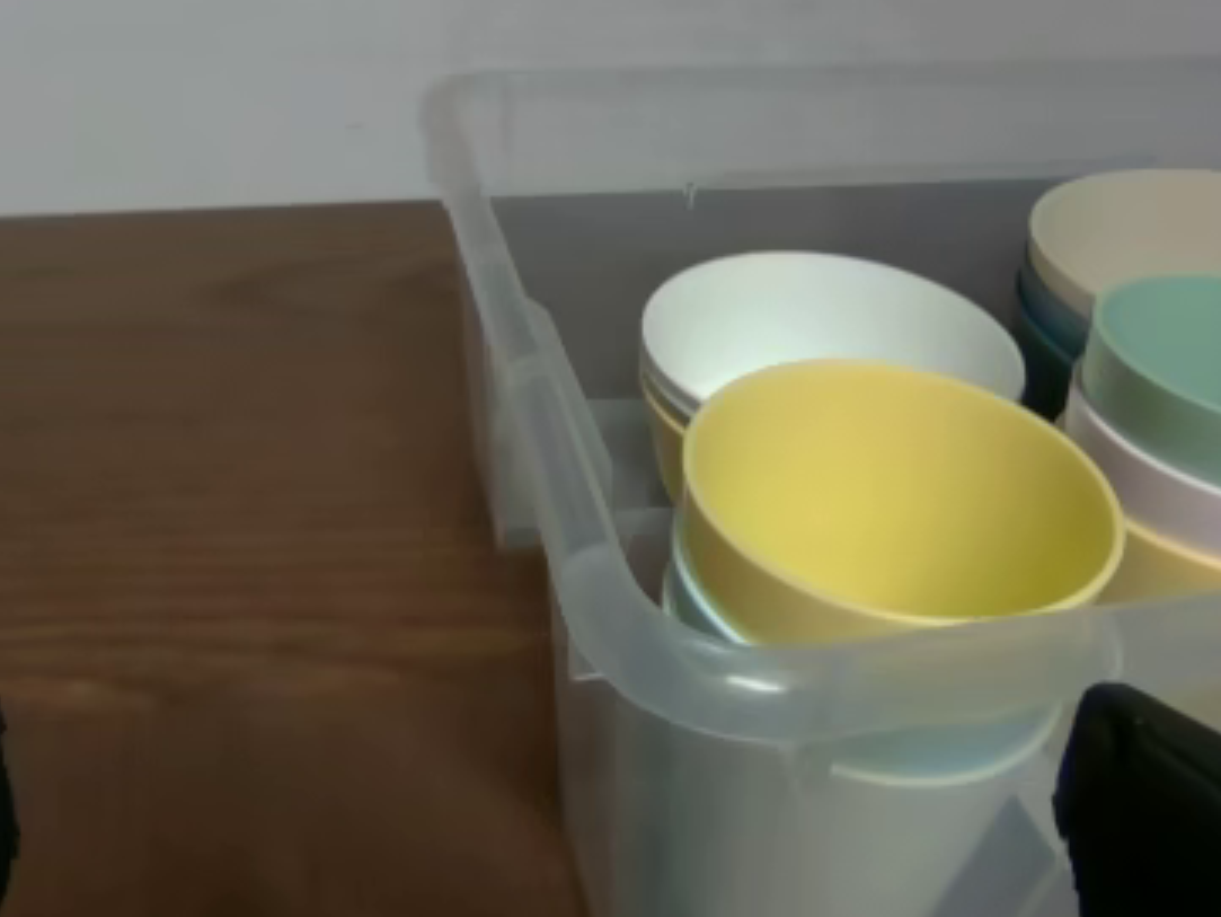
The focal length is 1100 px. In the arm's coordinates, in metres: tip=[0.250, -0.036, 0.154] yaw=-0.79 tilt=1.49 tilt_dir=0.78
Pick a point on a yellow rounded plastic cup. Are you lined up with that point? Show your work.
Yellow rounded plastic cup: pixel (894, 509)
Going straight down, the gripper lands: below the image
Error right in the image ~ 0.082 m
Error up in the image ~ 0.114 m
Image right, in the arm's axes = (cos(yaw), sin(yaw)) = (cos(-0.79), sin(-0.79)) = (0.704, -0.710)
Image up, in the arm's axes = (-sin(yaw), cos(yaw)) = (0.710, 0.704)
Move = error right * image right + error up * image up = 0.082 * (0.704, -0.710) + 0.114 * (0.710, 0.704) = (0.139, 0.022) m
New position = tip + move = (0.250, -0.036) + (0.139, 0.022) = (0.389, -0.014) m
Length of the move = sqrt(0.139**2 + 0.022**2) = 0.141 m
Lined up (within 0.02 m)? 0.141 >= 0.02, so no
